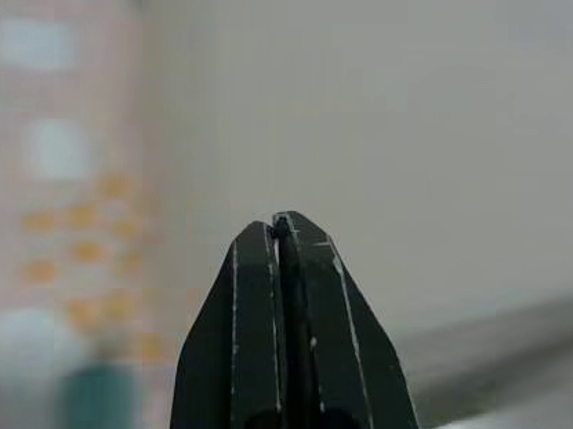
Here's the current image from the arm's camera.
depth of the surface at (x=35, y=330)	277 millimeters
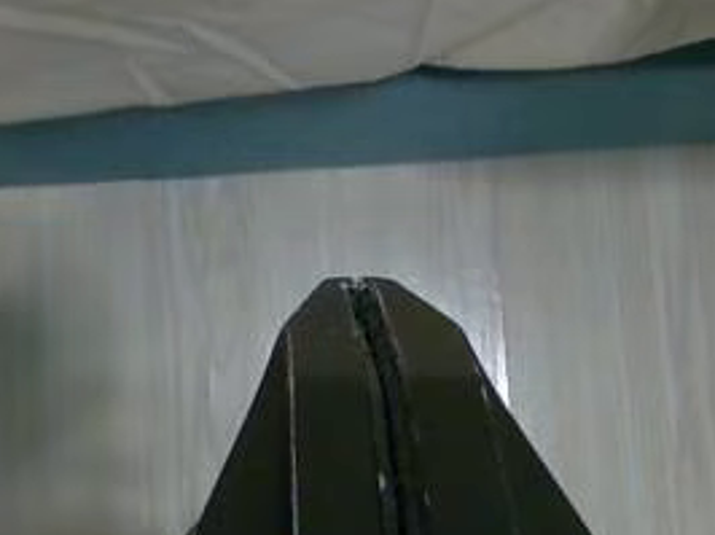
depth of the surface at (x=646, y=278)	703 millimeters
